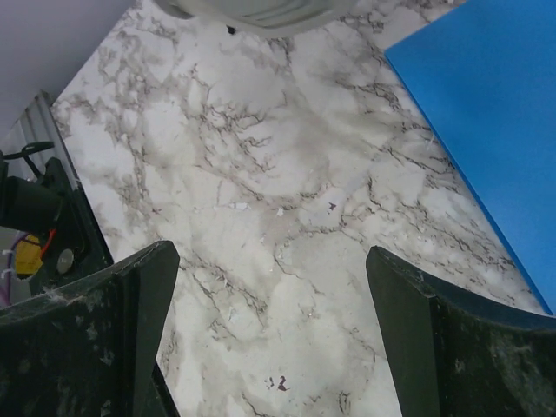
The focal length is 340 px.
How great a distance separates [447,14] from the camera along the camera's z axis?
0.27 meters

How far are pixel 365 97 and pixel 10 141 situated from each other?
0.65 meters

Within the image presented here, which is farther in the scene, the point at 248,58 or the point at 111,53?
the point at 111,53

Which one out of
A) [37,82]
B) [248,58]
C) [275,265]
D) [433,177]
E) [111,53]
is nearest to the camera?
[433,177]

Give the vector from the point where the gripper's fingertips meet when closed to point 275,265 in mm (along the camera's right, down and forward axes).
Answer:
(2, 25, 130)

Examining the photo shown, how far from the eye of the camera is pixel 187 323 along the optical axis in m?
0.30

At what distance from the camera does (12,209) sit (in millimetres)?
394

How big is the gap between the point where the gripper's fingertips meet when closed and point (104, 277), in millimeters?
66

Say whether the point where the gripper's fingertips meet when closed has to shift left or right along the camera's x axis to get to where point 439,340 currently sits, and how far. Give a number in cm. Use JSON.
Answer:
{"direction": "right", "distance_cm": 4.3}

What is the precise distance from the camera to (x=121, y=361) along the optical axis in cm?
9.9

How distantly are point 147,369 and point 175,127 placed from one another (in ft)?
1.07

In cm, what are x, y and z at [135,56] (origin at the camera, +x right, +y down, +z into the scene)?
(-21.1, -22.3, 48.9)

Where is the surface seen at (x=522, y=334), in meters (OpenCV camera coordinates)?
(0.036, 0.019, 0.051)

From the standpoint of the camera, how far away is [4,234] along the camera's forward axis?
0.51 meters

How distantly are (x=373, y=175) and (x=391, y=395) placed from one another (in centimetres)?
15.2

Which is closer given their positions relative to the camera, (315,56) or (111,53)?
(315,56)

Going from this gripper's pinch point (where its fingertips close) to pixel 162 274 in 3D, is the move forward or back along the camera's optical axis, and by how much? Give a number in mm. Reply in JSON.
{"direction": "back", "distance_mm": 18}

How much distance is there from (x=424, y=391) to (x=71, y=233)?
0.44 meters

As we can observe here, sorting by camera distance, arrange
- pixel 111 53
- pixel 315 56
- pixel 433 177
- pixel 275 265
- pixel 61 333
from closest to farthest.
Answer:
1. pixel 61 333
2. pixel 433 177
3. pixel 275 265
4. pixel 315 56
5. pixel 111 53

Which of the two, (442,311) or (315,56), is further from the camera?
(315,56)

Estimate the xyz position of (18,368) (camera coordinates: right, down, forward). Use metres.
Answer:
(-0.048, 0.029, 0.062)

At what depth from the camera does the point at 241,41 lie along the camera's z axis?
0.39 meters

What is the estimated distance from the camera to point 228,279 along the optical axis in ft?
0.97

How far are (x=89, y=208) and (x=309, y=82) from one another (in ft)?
1.05

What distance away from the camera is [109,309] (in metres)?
0.09

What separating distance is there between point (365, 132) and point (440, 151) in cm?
6.0

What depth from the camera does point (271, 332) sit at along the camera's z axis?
0.26 m
